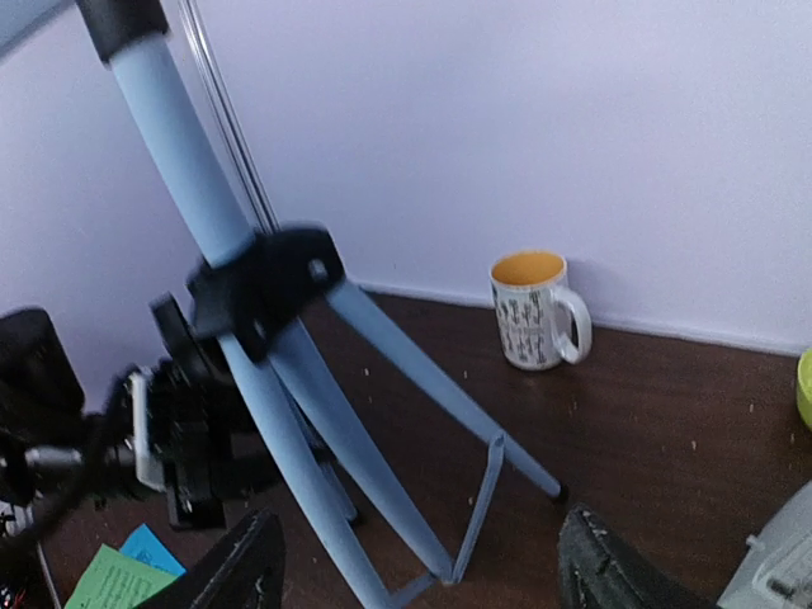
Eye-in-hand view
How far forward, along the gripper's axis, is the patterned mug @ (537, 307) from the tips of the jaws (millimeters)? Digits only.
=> 336
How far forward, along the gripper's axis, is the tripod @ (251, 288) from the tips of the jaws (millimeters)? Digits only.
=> 58
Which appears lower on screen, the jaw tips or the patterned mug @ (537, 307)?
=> the jaw tips
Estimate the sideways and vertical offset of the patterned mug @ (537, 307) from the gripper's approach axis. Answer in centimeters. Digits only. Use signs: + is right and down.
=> 12.7, 9.4
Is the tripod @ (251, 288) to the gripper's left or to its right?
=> left
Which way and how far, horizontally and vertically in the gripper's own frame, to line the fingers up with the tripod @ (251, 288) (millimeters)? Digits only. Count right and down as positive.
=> -53, -39
